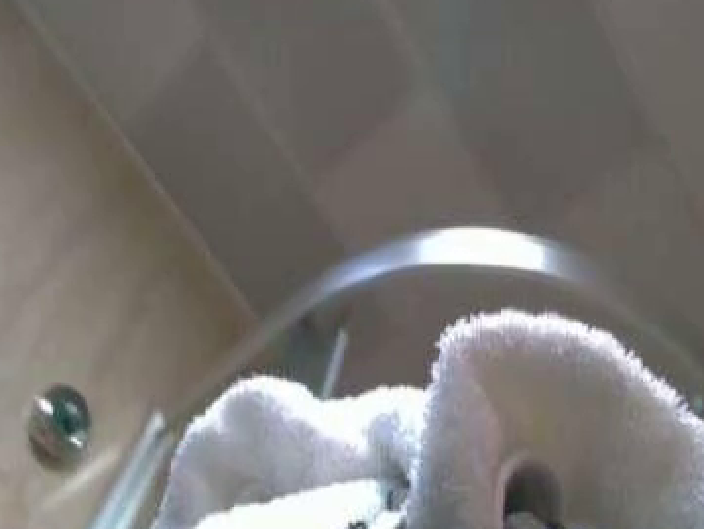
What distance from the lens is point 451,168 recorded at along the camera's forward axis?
1.219m

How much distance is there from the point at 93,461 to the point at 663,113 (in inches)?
41.42

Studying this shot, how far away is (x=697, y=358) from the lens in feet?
2.708

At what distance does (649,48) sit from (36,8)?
113.0cm

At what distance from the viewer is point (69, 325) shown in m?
1.126

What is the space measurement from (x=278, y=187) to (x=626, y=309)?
0.747 metres

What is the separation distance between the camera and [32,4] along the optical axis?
129.5 centimetres

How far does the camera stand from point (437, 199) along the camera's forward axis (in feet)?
4.100

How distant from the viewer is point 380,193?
4.182ft

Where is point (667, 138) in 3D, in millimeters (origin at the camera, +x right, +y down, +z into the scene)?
(559, -168, 1094)

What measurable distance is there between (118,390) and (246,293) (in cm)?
36.4

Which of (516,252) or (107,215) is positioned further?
(107,215)

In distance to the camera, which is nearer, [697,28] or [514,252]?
[514,252]

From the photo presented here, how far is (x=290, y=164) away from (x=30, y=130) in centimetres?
46.2

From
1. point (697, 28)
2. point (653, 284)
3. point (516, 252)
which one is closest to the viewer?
point (516, 252)

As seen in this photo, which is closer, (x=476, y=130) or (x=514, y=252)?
(x=514, y=252)

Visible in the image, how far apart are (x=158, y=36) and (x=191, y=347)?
45.1cm

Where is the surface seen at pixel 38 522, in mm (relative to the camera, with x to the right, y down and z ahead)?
(-451, 280, 962)

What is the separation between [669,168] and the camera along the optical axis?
1.113 m

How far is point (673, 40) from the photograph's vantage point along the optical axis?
103.3cm

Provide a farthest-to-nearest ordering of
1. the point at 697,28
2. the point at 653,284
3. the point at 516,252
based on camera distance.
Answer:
the point at 653,284 → the point at 697,28 → the point at 516,252

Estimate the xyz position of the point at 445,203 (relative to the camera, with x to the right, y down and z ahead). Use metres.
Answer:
(0.184, -0.090, 1.248)

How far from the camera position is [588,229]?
1192mm
